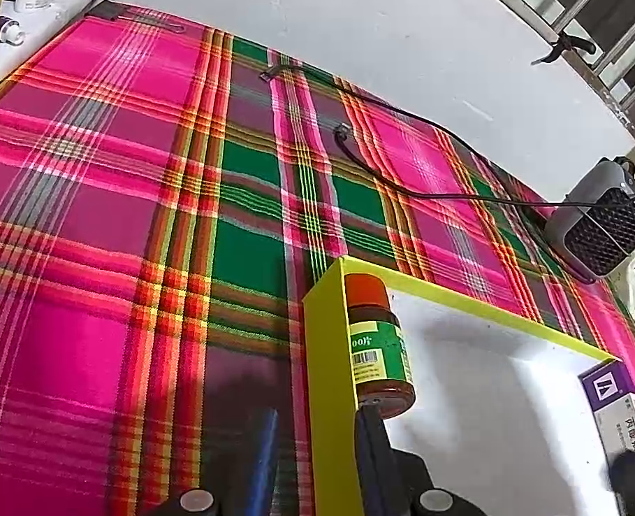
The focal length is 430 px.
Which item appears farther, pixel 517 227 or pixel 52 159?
pixel 517 227

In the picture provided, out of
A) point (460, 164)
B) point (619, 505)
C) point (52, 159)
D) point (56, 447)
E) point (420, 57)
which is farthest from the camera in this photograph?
point (420, 57)

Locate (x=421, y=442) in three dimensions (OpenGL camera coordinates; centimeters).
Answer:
(4.7, -8.1, -17.4)

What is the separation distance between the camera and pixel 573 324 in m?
0.36

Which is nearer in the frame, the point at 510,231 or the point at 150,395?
the point at 150,395

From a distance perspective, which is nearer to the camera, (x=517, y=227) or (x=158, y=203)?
(x=158, y=203)

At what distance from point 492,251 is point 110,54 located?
0.35 metres

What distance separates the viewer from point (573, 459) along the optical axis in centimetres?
22.0

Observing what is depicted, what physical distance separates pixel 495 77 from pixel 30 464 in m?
0.77

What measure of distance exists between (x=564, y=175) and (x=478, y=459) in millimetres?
834

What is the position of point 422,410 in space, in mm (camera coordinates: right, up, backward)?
(49, -70, -186)

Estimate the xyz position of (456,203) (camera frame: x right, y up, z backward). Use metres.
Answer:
(0.126, 0.052, -0.375)

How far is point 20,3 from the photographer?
0.836 ft

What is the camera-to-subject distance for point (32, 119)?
0.19 metres

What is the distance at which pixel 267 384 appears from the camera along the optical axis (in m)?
0.16

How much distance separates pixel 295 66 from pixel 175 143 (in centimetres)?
22.2

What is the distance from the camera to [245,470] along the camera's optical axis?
85 mm

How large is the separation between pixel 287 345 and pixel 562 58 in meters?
0.74

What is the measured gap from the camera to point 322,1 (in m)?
0.53

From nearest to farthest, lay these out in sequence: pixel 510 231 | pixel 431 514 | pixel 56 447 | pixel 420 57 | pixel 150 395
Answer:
1. pixel 431 514
2. pixel 56 447
3. pixel 150 395
4. pixel 510 231
5. pixel 420 57

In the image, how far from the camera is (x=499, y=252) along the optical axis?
1.166ft

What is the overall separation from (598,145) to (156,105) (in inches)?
35.02

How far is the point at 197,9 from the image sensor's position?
50.4 cm
